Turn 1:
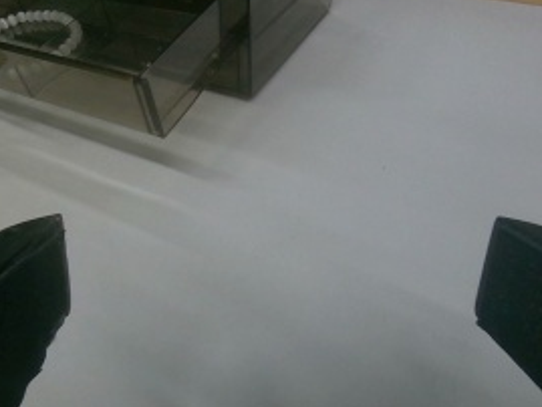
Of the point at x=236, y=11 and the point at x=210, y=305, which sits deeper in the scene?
point at x=236, y=11
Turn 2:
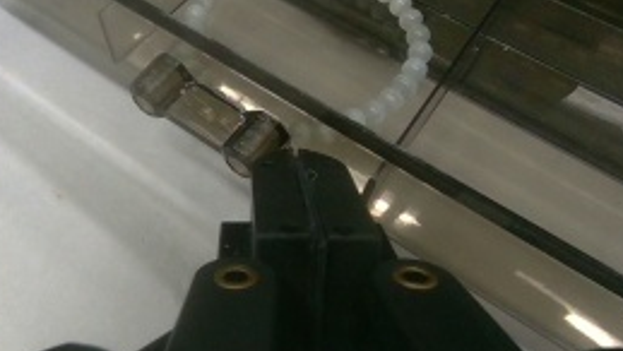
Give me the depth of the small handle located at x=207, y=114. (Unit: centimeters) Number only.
9.4
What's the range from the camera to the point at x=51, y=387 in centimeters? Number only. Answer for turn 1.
14.0
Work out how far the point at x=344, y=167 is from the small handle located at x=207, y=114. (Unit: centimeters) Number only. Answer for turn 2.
2.6
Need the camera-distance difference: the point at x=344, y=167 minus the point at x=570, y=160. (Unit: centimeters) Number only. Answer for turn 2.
-8.1
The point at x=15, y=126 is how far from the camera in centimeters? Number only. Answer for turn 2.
14.6
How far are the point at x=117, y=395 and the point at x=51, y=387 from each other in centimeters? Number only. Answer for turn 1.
2.4
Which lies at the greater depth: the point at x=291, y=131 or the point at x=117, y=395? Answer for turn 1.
point at x=291, y=131
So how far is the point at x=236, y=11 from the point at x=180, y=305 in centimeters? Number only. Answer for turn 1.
14.5
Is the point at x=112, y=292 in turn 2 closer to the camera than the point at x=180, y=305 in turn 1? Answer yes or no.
Yes.
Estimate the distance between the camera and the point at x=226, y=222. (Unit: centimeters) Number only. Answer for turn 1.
19.1
